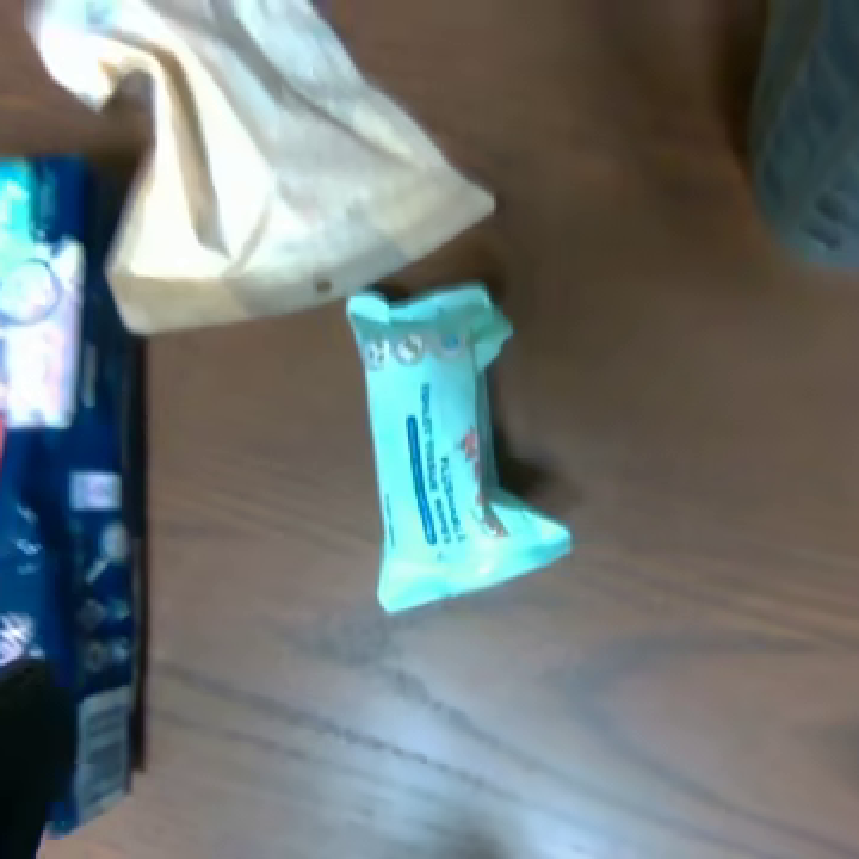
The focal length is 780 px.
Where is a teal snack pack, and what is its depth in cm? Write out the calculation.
Pixel: (447, 454)
Edge pixels: (443, 290), (476, 589)
Apparent size = √((476 − 443)² + (589 − 290)²) = 301 px
Actual size ≈ 11.9 cm
Distance = focal length × actual size / apparent size = 780 × 11.9 / 301 = 30.8 cm
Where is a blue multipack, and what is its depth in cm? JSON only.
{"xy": [10, 478], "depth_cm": 29.4}
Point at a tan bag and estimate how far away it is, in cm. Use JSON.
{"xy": [261, 168], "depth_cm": 31.6}
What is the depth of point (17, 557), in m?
0.29
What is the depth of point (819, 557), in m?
0.32
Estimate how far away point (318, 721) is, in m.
0.33
